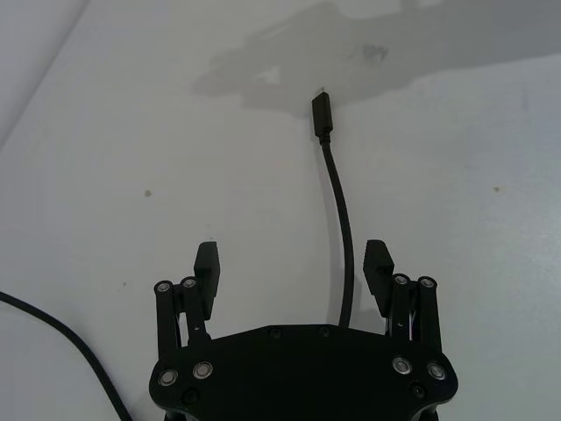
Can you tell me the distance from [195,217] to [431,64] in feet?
0.623

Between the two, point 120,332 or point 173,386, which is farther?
point 120,332

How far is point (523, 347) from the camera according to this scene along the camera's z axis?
0.155 m

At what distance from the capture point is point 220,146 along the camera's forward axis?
0.238 meters

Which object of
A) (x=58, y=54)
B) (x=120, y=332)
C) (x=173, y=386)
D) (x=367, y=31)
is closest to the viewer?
(x=173, y=386)

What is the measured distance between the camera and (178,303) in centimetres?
14.5

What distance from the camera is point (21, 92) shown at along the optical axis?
321mm

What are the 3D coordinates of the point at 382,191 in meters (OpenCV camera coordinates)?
(0.058, -0.008, 0.200)

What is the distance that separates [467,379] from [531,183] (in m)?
0.110

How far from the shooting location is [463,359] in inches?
6.15

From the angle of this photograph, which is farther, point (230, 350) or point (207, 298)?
point (207, 298)

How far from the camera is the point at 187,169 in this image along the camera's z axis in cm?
23.4

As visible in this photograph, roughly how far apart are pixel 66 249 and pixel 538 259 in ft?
0.899

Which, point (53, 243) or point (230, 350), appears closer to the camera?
point (230, 350)

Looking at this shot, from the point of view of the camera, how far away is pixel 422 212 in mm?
190

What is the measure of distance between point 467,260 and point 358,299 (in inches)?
2.33

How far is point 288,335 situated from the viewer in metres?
0.110

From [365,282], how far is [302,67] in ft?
0.530

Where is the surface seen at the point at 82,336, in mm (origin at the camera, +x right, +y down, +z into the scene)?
(-119, 78, 205)

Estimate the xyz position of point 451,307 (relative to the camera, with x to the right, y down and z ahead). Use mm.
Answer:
(82, 50, 166)

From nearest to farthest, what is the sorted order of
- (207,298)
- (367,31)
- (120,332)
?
(207,298)
(120,332)
(367,31)

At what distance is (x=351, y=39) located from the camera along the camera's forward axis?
25.9cm

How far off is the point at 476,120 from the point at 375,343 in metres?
0.167
